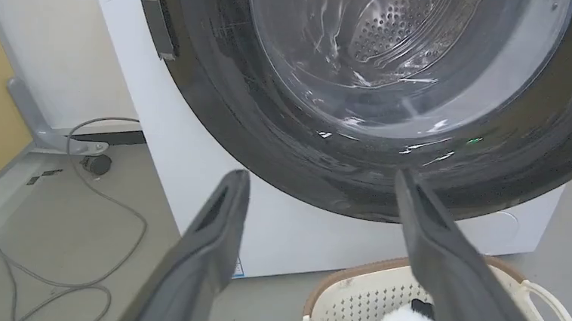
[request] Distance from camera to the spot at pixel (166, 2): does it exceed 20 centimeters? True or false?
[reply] True.
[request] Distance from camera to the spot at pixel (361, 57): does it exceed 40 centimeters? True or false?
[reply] True.
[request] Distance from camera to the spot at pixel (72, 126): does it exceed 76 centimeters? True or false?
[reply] True.
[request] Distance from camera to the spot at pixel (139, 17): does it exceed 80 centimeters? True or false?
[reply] False.
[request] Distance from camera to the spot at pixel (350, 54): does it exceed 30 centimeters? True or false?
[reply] True.
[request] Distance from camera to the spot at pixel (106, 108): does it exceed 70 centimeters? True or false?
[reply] True.
